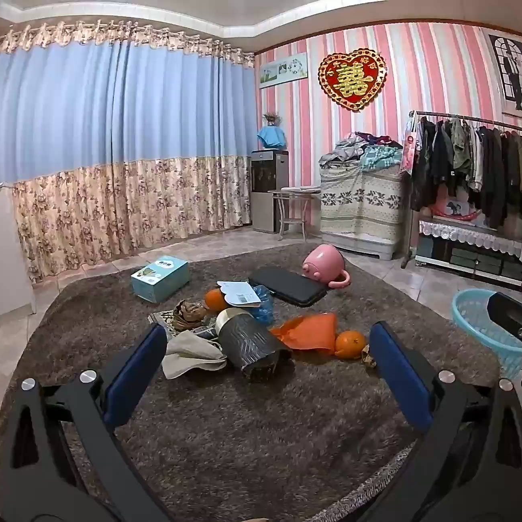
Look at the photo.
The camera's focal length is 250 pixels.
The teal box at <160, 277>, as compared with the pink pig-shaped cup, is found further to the left in the image.
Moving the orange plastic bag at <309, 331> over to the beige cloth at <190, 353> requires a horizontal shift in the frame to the left.
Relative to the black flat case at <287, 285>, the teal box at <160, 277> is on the left in the image.
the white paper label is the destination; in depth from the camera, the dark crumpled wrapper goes farther
